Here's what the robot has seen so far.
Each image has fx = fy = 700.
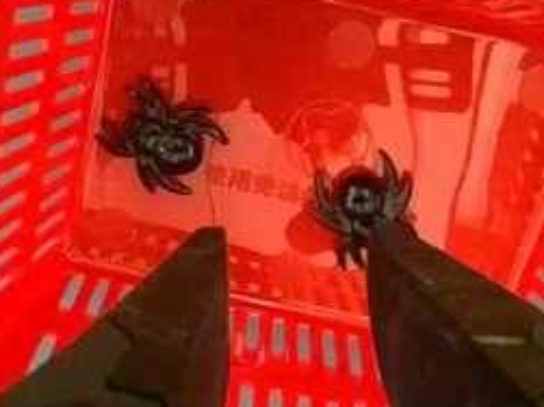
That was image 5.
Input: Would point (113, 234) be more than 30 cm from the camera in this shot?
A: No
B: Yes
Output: A
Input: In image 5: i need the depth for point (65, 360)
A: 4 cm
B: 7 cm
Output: B
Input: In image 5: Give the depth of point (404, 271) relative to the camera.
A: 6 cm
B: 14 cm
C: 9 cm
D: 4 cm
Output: C
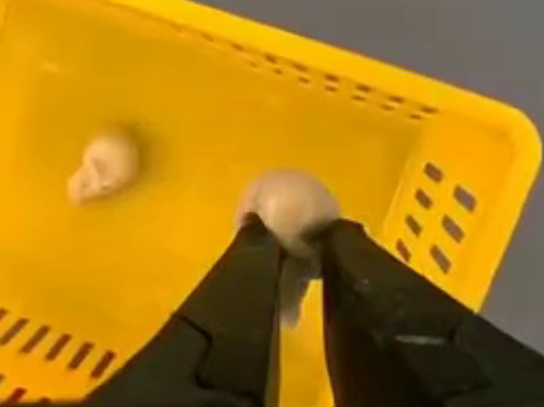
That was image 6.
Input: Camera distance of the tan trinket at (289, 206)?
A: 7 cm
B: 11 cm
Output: B
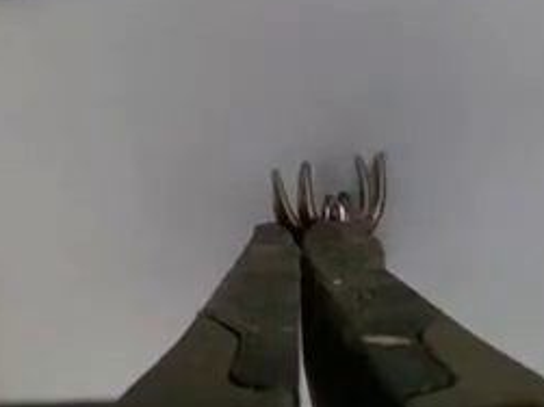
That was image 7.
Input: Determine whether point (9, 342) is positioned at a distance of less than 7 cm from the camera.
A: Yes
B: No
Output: B
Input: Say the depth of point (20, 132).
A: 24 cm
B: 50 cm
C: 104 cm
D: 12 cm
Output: D
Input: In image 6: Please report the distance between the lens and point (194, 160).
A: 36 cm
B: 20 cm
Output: B
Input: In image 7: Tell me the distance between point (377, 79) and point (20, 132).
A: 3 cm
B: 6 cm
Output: B
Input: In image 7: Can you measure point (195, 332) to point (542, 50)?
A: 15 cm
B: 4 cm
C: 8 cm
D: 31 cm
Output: C
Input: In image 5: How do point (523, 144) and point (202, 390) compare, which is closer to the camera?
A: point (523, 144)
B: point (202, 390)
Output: B
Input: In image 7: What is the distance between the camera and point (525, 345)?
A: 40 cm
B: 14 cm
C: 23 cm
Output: B
